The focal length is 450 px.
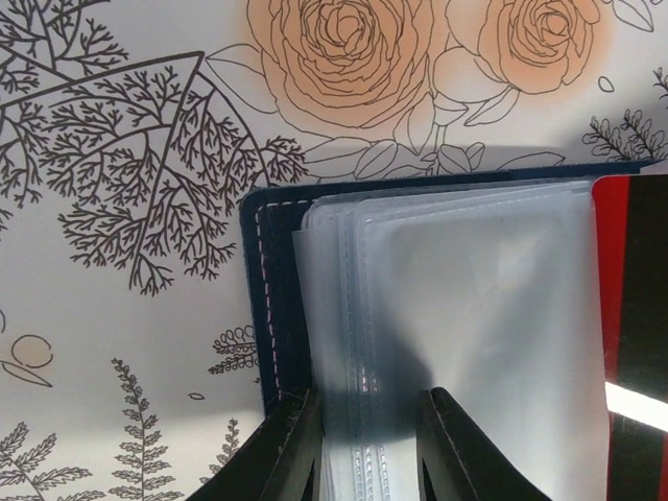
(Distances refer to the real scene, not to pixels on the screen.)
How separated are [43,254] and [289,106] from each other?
0.056m

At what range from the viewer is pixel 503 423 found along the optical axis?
103 mm

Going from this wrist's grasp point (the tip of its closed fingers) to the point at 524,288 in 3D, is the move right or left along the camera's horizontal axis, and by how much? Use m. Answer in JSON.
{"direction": "right", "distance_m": 0.034}

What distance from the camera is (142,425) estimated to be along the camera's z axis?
10.1 centimetres

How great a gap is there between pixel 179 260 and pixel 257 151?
0.027 metres

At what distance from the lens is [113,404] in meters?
0.099

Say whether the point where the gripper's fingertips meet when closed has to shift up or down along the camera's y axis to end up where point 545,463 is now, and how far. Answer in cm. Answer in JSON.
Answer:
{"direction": "down", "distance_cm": 1.8}

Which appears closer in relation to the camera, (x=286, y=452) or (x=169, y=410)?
(x=286, y=452)

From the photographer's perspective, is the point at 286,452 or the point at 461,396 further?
the point at 461,396

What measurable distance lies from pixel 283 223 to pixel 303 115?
0.022 m

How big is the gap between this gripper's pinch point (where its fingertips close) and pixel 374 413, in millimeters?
4

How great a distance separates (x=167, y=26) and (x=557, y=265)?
92 mm

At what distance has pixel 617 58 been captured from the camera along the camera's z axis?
9.6cm

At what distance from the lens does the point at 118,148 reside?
0.088m

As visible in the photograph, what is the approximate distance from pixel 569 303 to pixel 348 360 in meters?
0.051

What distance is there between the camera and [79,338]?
3.74 inches

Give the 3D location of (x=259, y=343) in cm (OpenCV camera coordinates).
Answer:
(-1.6, 2.0, 10.0)

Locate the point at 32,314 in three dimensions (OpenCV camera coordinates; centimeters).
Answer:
(-5.9, 1.3, 9.3)

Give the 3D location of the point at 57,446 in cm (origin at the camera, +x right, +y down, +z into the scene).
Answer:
(-5.9, 4.2, 9.9)

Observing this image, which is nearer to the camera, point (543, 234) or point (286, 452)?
point (286, 452)

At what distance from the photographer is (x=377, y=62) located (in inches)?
3.55

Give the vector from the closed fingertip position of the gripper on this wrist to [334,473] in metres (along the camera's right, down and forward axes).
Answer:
(-0.008, 0.015, 0.005)

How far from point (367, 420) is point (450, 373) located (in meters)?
0.021

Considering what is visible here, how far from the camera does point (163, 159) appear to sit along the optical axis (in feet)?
0.293

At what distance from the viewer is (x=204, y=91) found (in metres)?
0.087
